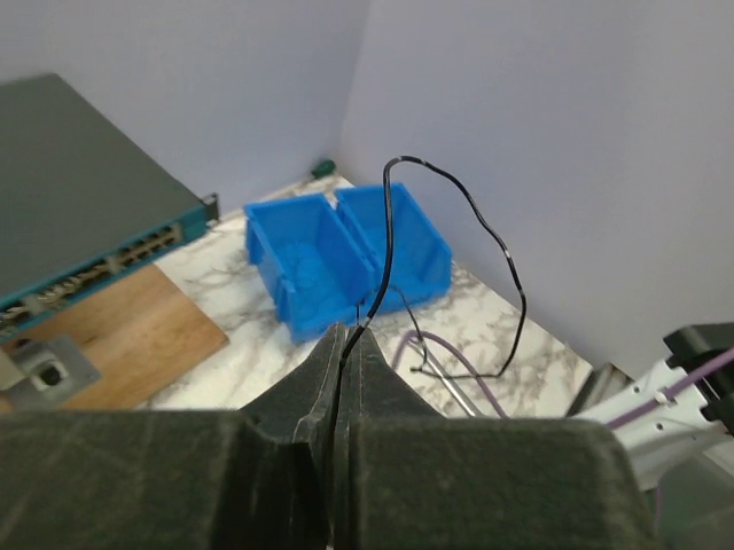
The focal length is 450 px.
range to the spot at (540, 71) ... 70.6 cm
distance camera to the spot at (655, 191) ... 67.9 cm
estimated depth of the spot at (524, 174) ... 80.0 cm
